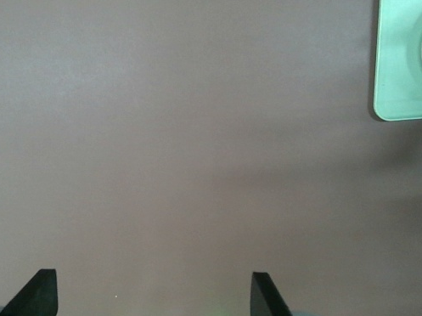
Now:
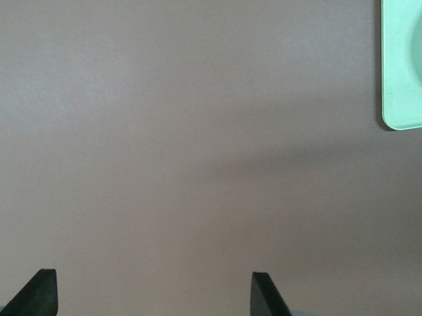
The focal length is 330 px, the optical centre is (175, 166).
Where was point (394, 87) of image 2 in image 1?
[387, 79]
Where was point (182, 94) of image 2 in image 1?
[186, 73]
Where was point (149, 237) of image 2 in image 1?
[145, 207]
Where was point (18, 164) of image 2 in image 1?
[27, 128]
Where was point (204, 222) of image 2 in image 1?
[198, 197]
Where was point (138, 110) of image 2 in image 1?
[144, 84]
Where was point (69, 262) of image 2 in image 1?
[68, 226]
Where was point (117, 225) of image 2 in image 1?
[116, 194]
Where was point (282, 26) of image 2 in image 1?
[285, 14]
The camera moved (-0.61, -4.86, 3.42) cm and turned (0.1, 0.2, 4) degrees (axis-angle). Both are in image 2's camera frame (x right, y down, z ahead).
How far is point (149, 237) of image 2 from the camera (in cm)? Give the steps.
In image 1: (145, 207)
Lens distortion: small
With the camera's turn undone = (145, 207) rotated by (-0.1, -0.2, -4) degrees = (147, 210)
Disparity in y = 210 − 237 = -27 px
Pixels from centre = 210 − 166 = 44 px
Depth = (focal length × move down − pixels from centre × move ahead) ÷ disparity = (330 × (-4.86) − 44 × 3.42) ÷ (-27) = (-1603.8 − 150.48) ÷ (-27) = -1754.28 ÷ (-27) = 65.0 cm
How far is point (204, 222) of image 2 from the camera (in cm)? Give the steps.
In image 1: (198, 197)
Lens distortion: small
With the camera's turn undone = (198, 197) rotated by (-0.1, -0.2, -4) degrees = (199, 196)
Disparity in y = 196 − 222 = -26 px
Pixels from centre = 196 − 166 = 30 px
Depth = (focal length × move down − pixels from centre × move ahead) ÷ disparity = (330 × (-4.86) − 30 × 3.42) ÷ (-26) = (-1603.8 − 102.6) ÷ (-26) = -1706.4 ÷ (-26) = 65.6 cm
